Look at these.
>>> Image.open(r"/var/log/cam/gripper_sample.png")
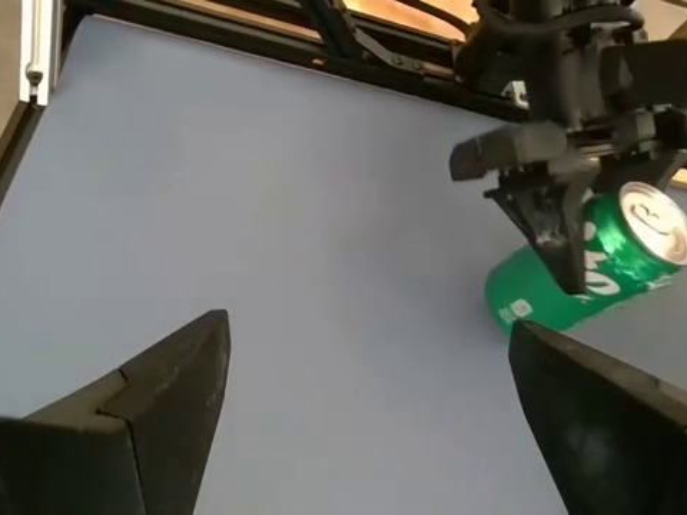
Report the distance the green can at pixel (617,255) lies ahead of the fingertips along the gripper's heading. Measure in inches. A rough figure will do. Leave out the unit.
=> 6
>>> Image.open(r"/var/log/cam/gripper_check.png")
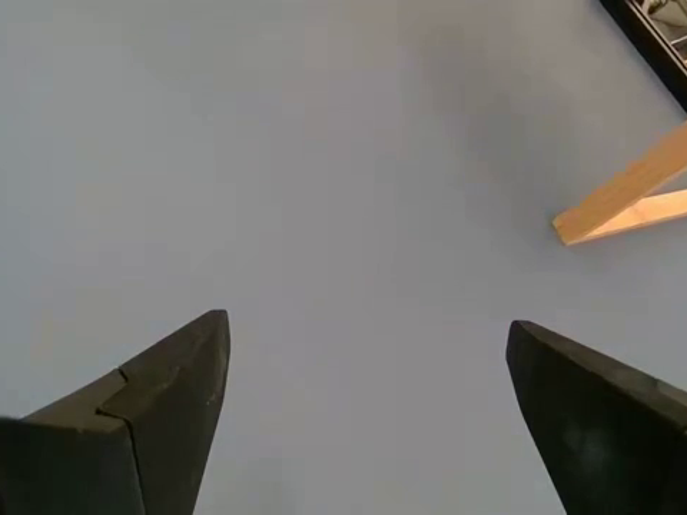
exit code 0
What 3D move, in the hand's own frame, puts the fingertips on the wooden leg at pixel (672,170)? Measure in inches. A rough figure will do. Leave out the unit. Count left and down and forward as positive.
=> (-7, -1, 6)
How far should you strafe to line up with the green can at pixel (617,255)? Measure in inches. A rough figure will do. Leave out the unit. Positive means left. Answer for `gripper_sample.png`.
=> -6
